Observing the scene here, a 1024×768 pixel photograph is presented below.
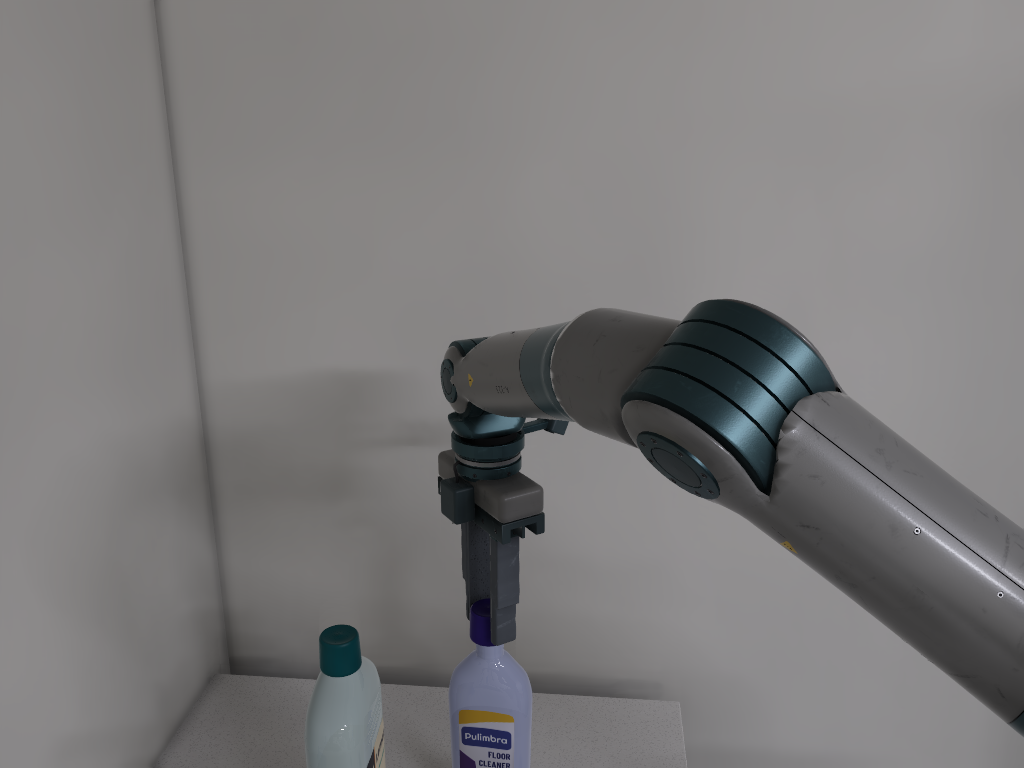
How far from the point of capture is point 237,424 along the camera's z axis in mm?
1180

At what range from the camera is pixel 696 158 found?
3.357ft

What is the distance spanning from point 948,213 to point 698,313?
0.62m

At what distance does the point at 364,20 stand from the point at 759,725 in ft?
3.35

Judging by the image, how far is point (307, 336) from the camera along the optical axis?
113.4 cm

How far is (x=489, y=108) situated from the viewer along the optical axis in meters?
1.03

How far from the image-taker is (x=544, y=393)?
25.73 inches

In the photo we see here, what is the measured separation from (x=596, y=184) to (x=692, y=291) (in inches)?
6.56

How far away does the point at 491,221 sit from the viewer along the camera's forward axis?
1067mm

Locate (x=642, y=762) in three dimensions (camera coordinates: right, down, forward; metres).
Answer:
(0.153, 0.444, 1.082)

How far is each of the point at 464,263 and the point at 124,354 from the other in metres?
0.39

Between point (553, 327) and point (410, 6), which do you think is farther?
point (410, 6)

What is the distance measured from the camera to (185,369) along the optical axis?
1133mm

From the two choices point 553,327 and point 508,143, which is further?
point 508,143

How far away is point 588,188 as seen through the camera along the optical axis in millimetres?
1045

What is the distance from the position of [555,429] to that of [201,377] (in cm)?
50.7

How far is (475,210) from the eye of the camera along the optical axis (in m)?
1.06

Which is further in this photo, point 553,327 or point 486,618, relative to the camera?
point 486,618

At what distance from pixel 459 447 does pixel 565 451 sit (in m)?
0.32

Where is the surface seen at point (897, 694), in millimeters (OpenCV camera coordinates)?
(506, 408, 1210)

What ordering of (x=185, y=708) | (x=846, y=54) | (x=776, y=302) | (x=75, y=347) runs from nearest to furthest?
(x=75, y=347)
(x=846, y=54)
(x=776, y=302)
(x=185, y=708)

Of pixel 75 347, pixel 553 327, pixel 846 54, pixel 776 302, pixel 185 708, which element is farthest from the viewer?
pixel 185 708

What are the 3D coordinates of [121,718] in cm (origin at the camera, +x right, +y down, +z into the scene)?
(-42.5, 36.4, 100.2)
